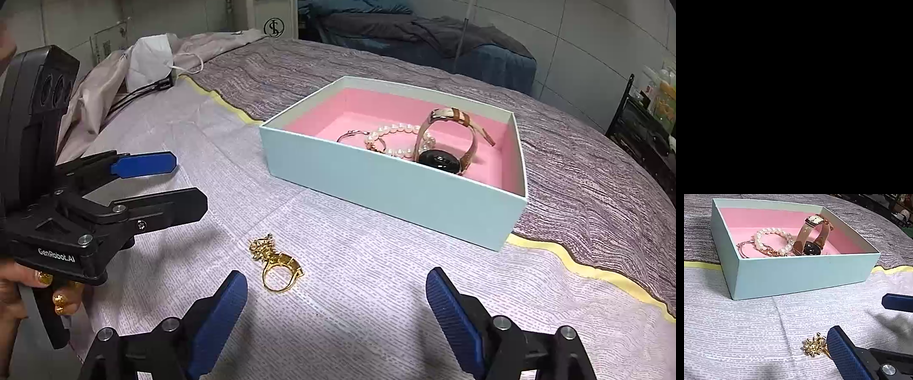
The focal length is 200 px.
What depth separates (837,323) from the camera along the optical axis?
203 millimetres

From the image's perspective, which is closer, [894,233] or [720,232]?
[720,232]

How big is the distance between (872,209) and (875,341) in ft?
2.894

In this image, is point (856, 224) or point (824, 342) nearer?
point (824, 342)

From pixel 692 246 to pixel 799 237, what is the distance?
0.471ft

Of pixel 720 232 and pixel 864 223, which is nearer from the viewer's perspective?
pixel 720 232

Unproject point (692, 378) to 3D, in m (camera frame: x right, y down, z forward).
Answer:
(-0.063, 0.060, 0.104)

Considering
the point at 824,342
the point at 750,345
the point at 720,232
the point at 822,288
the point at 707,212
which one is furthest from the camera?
the point at 707,212

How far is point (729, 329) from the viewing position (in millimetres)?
152

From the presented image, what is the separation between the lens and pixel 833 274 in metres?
0.229

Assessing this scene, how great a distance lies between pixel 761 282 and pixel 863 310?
5.08 inches

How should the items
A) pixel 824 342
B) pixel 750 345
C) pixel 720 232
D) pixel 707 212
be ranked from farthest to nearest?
pixel 707 212
pixel 720 232
pixel 824 342
pixel 750 345

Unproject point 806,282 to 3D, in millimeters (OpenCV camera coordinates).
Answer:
(8, -5, 215)

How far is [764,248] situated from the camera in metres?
0.270

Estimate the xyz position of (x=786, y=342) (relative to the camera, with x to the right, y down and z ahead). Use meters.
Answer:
(-0.008, 0.047, 0.166)

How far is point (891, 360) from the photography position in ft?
0.425

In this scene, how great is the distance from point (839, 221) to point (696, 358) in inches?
11.28

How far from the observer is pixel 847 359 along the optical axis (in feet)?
0.316

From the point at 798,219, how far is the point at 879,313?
8.01 inches

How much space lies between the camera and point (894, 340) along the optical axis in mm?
210

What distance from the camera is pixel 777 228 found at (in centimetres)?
32.4

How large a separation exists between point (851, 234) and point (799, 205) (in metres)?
0.098

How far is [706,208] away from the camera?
30.4 centimetres
